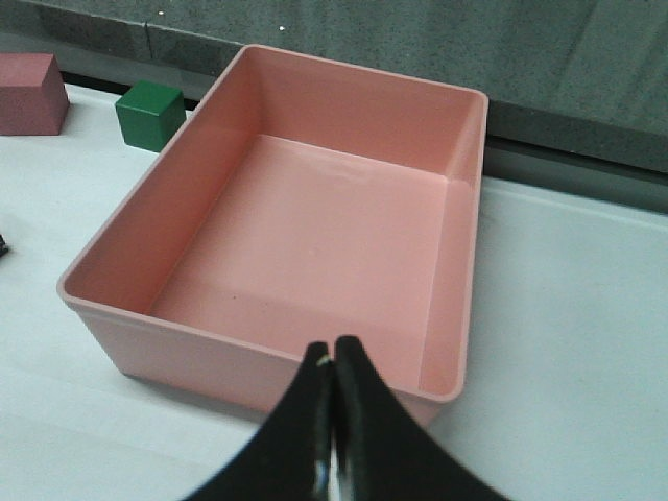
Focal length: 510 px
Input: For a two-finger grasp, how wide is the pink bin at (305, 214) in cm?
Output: 23.8 cm
